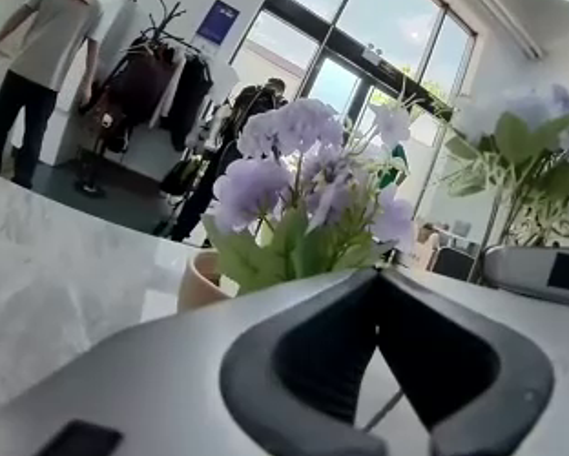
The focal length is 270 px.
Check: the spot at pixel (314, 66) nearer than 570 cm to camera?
Yes.
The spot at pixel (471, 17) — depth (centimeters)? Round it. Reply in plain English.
The spot at pixel (471, 17) appears at a camera distance of 304 cm.
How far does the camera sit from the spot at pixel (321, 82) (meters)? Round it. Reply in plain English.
The spot at pixel (321, 82) lies at roughly 3.30 m from the camera.
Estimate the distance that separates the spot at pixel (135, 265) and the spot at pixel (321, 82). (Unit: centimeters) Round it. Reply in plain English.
As the crow flies, the spot at pixel (135, 265) to the spot at pixel (321, 82) is 349 cm.
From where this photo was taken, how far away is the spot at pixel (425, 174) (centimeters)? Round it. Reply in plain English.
The spot at pixel (425, 174) is at a depth of 428 cm.
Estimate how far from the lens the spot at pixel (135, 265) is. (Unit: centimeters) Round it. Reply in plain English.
The range from the camera to the spot at pixel (135, 265) is 50 cm.
